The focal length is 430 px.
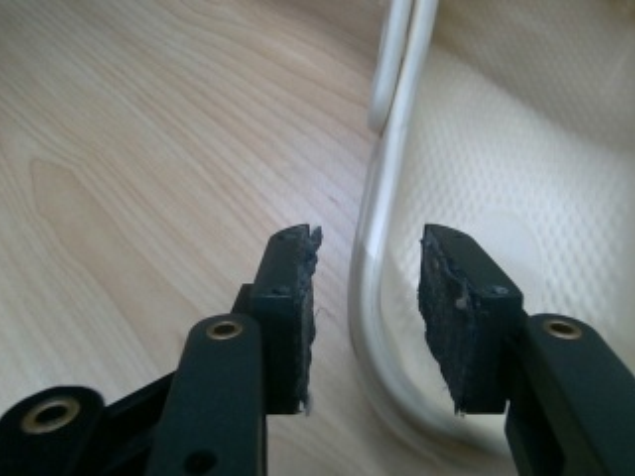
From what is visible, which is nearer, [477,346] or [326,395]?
[477,346]

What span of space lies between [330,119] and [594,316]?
0.130 metres

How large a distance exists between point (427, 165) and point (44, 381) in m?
0.172

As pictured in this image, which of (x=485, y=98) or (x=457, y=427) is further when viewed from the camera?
(x=485, y=98)

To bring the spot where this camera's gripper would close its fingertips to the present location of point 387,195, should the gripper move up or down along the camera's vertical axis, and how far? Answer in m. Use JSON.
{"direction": "up", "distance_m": 0.023}

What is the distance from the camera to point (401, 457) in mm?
134

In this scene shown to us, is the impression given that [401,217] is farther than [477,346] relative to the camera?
Yes

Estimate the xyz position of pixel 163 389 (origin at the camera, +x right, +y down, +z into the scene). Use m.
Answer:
(-0.024, 0.024, 0.068)

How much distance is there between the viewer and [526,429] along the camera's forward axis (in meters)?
0.067

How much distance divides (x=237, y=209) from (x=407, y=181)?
7.2cm

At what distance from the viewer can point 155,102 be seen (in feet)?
0.720

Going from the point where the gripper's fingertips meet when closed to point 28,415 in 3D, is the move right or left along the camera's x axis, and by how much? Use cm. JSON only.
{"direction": "left", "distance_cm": 5.0}

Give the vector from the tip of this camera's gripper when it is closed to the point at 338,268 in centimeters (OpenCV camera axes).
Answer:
(-0.5, 0.5, 5.3)

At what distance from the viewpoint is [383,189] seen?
17.2 cm

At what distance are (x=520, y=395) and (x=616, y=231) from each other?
0.115m

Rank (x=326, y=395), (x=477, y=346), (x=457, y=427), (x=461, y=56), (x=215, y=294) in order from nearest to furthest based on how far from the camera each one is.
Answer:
(x=477, y=346) < (x=457, y=427) < (x=326, y=395) < (x=215, y=294) < (x=461, y=56)

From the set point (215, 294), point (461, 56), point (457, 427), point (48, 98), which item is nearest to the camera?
point (457, 427)

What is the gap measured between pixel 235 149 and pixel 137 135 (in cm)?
5.2

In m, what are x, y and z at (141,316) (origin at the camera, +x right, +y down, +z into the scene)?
(-0.068, 0.031, 0.170)

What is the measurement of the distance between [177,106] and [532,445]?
0.678ft

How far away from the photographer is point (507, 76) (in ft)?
0.627

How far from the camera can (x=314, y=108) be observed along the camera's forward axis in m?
0.201

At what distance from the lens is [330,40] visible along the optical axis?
8.59 inches

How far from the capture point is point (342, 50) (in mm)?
214

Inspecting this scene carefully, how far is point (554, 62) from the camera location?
7.47 inches

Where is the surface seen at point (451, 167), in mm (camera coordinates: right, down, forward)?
(55, -29, 176)

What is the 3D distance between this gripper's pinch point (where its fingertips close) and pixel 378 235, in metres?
0.052
